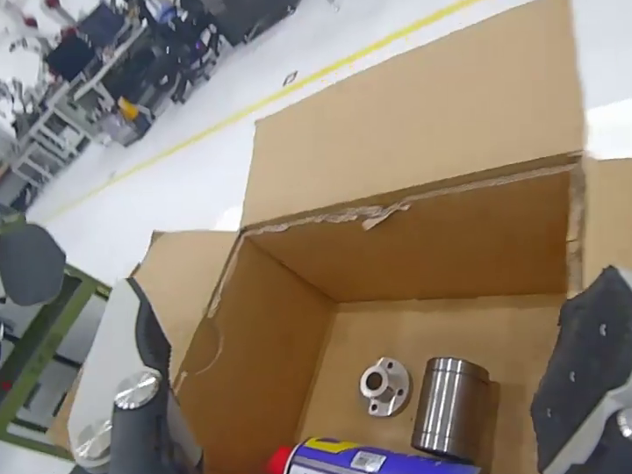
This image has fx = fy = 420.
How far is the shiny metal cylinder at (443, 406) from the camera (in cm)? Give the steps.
Real span: about 5.7 cm
Edges: (418, 403), (489, 413)
Span in pixels = sqrt((489 - 418)^2 + (413 - 403)^2) = 72 px
Distance = focal length * real span / span in pixels = 420 * 5.7 / 72 = 33.2 cm
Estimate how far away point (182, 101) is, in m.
4.256
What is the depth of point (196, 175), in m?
2.920
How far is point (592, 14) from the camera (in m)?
1.474
